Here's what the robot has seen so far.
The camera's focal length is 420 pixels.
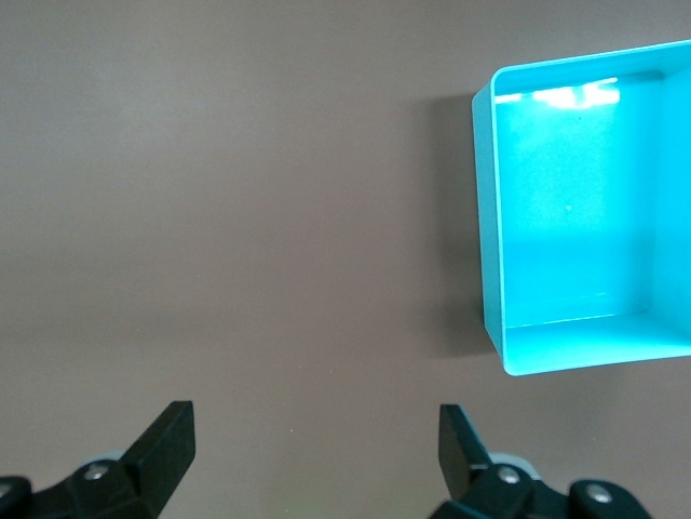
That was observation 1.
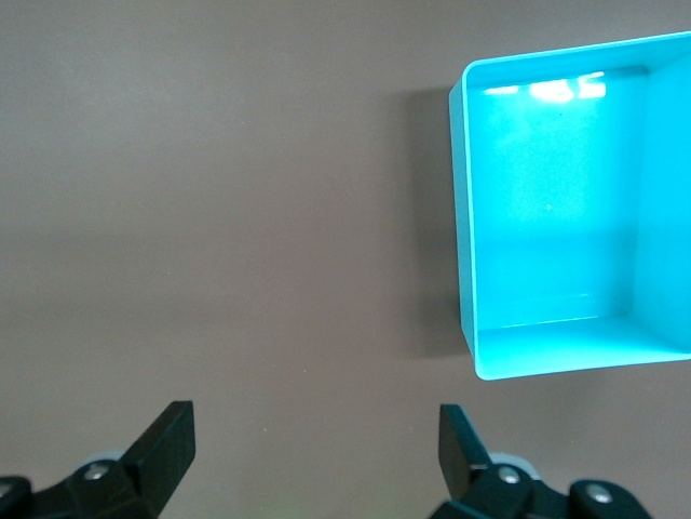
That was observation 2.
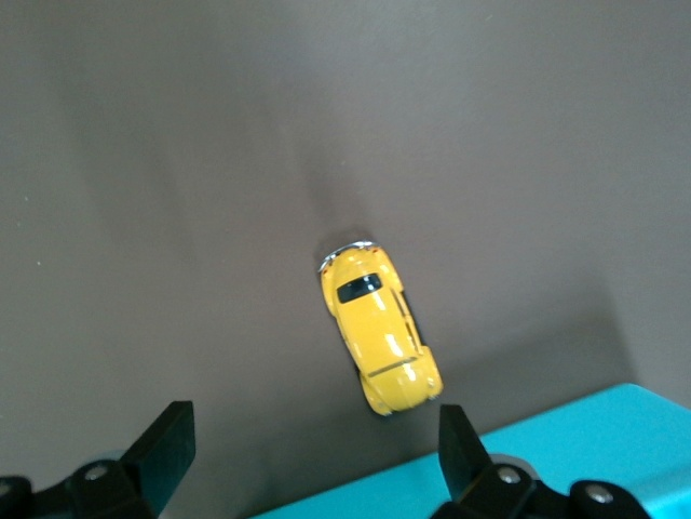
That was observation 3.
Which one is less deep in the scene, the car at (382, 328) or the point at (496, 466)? The point at (496, 466).
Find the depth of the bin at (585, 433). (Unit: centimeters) 23.1 cm.
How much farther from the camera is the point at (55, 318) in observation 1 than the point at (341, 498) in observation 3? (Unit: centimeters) 29.4 cm.
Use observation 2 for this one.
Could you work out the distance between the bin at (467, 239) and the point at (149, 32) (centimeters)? 41.2 cm.
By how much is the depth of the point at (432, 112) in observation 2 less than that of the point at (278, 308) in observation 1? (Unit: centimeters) 7.7 cm.
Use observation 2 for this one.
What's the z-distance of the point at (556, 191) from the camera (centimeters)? 49.3 cm.
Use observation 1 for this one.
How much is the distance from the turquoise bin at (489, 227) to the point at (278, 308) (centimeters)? 28.1 cm.
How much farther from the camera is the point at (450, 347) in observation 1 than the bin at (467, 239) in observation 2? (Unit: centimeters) 12.4 cm.
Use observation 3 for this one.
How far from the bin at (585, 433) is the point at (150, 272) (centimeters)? 27.7 cm.
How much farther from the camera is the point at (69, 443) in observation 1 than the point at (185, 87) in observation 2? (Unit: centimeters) 13.4 cm.
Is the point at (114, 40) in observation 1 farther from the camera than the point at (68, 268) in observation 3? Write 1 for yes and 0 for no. 1
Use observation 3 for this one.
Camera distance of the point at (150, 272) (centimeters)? 26.9 cm.
